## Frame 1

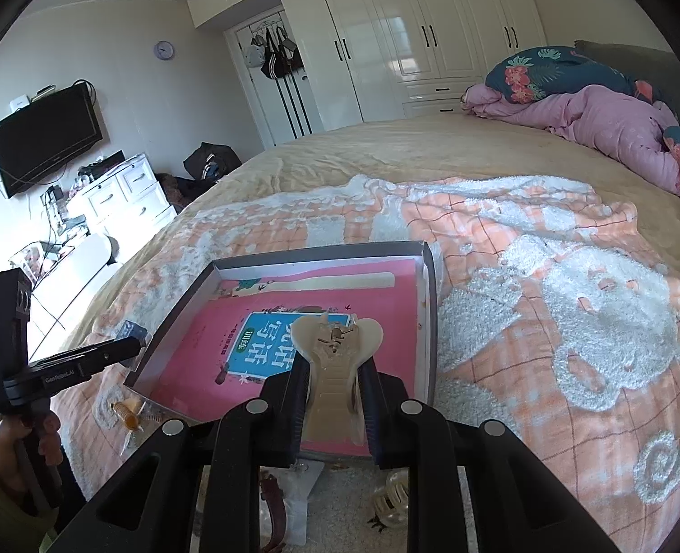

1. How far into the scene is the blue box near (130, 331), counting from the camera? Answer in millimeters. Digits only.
200
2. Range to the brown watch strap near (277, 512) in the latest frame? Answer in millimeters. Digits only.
118
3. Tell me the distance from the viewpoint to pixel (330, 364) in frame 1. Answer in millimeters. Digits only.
113
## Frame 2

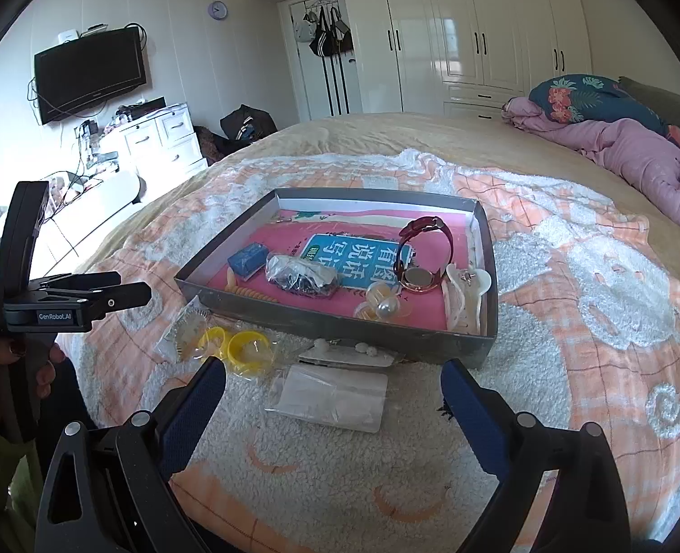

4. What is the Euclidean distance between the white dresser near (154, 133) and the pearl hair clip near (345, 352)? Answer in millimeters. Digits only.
1672
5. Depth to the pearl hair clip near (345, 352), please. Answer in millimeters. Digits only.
194
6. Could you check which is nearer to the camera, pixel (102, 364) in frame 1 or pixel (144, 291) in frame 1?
pixel (102, 364) in frame 1
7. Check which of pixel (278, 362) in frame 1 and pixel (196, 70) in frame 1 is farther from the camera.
pixel (196, 70) in frame 1
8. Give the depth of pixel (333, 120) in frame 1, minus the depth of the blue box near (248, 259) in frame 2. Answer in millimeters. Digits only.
2090
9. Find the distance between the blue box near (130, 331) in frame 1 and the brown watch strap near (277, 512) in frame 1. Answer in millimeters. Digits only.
200
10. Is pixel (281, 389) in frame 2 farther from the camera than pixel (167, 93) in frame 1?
No
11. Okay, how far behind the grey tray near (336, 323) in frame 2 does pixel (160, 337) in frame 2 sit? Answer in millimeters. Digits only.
40
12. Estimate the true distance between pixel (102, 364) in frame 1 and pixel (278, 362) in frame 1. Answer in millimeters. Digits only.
170
